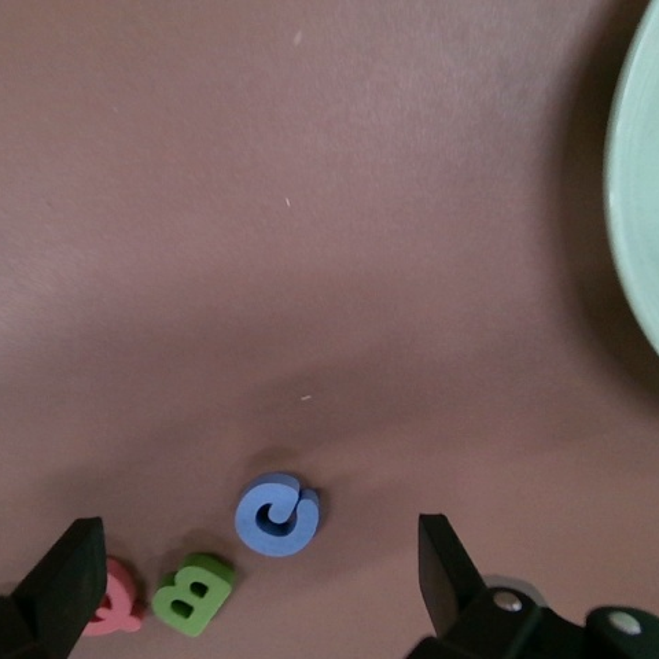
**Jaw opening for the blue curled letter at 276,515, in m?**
About 0.032 m across.

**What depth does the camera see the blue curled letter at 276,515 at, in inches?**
The depth is 8.0 in.

